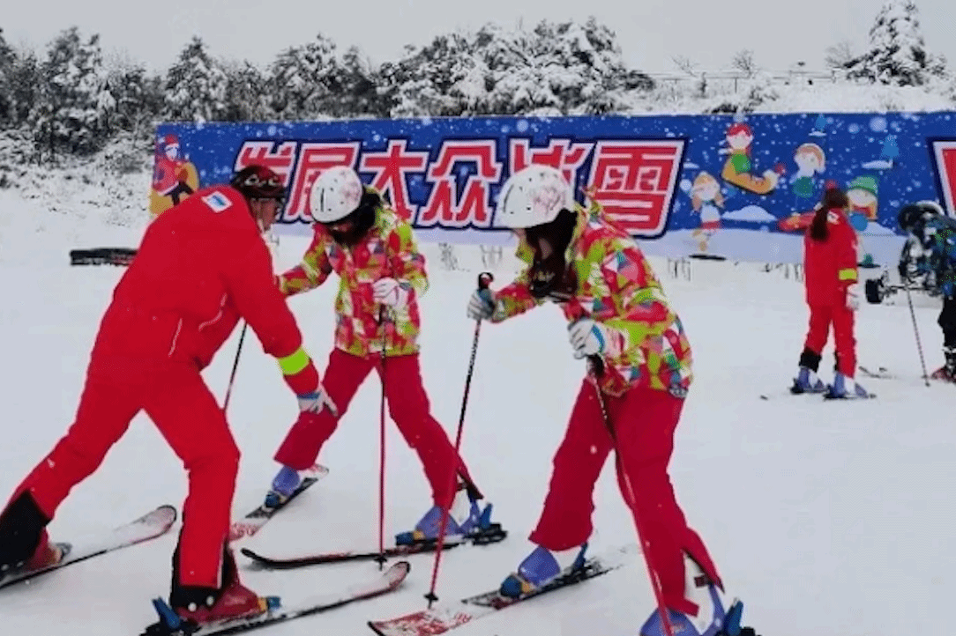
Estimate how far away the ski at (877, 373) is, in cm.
864.1
